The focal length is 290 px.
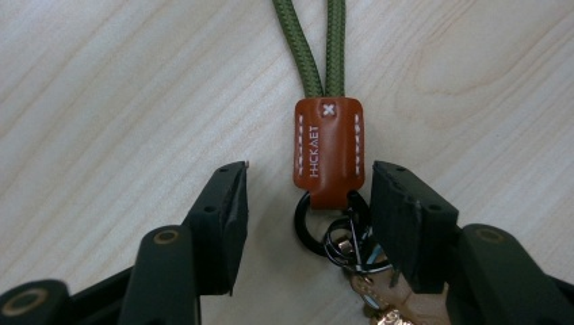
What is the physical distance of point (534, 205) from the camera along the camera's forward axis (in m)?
0.115

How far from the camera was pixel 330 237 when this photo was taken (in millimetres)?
110

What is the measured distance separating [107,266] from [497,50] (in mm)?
179

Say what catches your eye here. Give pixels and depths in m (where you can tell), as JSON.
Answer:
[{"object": "black ring", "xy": [310, 225]}, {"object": "brown leather tag", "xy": [328, 153], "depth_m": 0.103}]

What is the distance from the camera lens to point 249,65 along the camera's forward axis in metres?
0.118

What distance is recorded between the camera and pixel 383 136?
11.5 centimetres

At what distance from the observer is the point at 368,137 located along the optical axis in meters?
0.115

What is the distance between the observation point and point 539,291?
0.163ft

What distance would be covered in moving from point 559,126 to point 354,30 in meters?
0.090

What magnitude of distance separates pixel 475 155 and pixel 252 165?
8.8 centimetres

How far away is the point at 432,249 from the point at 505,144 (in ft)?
0.249

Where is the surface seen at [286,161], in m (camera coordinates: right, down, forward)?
(0.000, 0.000, 0.117)

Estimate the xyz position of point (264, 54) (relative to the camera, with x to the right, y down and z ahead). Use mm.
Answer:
(-8, -43, 118)

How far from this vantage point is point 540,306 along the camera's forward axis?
47 millimetres

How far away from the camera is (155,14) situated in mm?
119
